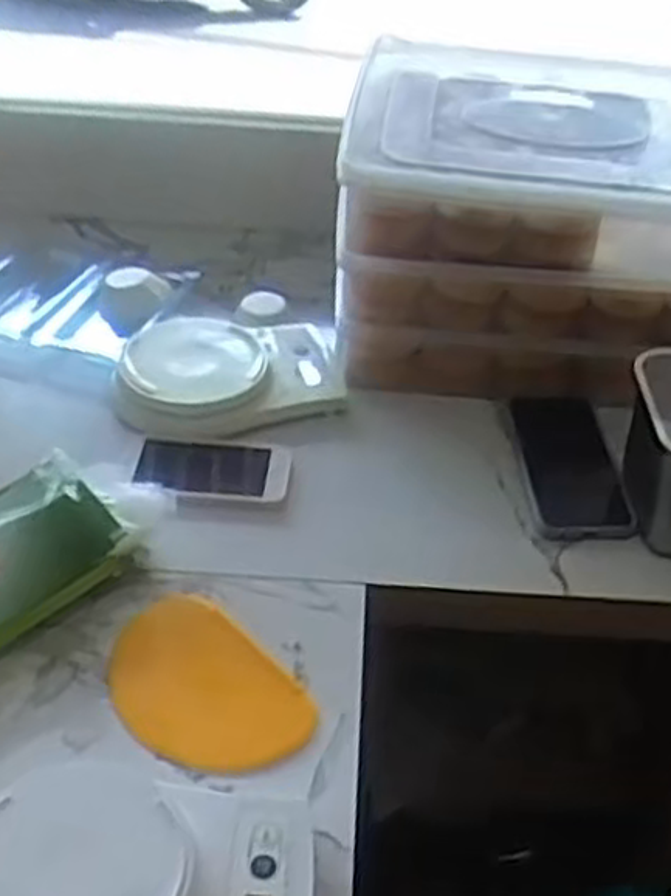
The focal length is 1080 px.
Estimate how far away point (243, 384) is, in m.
0.921
